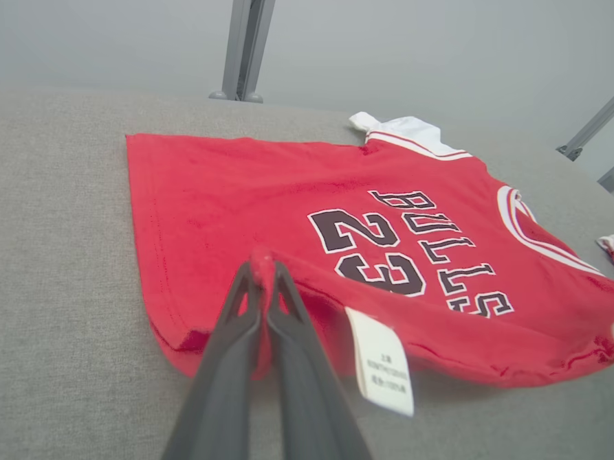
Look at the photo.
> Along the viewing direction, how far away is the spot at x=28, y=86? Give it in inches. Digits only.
13.3
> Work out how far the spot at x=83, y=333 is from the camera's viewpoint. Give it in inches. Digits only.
7.2
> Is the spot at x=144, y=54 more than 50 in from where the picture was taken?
No.
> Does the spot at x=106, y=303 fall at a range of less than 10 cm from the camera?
No.
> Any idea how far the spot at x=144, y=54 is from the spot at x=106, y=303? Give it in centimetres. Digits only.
58.0
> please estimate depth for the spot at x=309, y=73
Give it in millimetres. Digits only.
731
